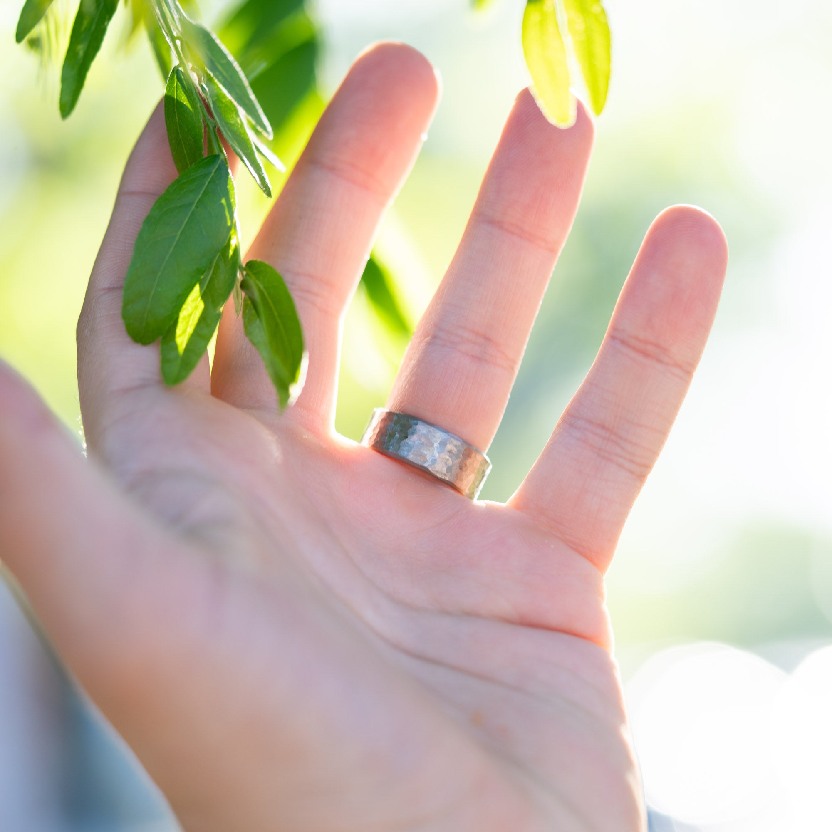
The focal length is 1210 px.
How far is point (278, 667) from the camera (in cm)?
17.1
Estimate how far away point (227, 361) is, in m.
0.220
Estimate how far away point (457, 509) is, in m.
0.221
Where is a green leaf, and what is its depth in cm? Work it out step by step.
Pixel: (176, 247)
Opposite edges: (133, 338), (221, 155)
Apparent size = sqrt((221 - 133)^2 + (338 - 155)^2) = 203 px
Real size: about 3.0 cm
Depth = focal length * real size / apparent size = 1210 * 3.0 / 203 = 17.9 cm
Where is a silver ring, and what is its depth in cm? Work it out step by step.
Pixel: (427, 449)
Opposite edges: (369, 421), (484, 477)
Apparent size = sqrt((484 - 369)^2 + (477 - 421)^2) = 128 px
Real size: about 2.4 cm
Depth = focal length * real size / apparent size = 1210 * 2.4 / 128 = 22.7 cm
